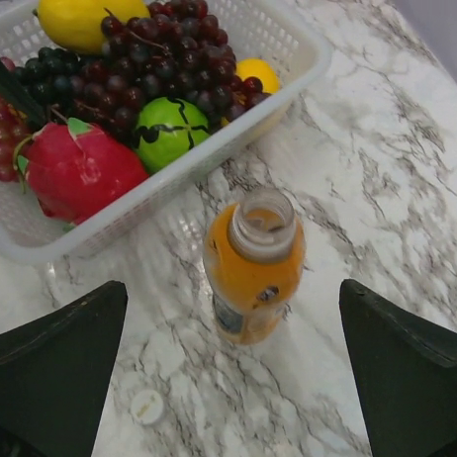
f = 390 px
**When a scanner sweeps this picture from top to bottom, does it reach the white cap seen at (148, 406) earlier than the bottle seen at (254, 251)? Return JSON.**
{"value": "no"}

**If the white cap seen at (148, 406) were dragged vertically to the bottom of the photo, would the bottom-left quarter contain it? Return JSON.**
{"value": "yes"}

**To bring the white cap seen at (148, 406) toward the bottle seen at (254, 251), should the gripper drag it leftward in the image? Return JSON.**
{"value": "no"}

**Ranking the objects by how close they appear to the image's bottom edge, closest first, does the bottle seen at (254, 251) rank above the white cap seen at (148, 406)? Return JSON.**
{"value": "no"}

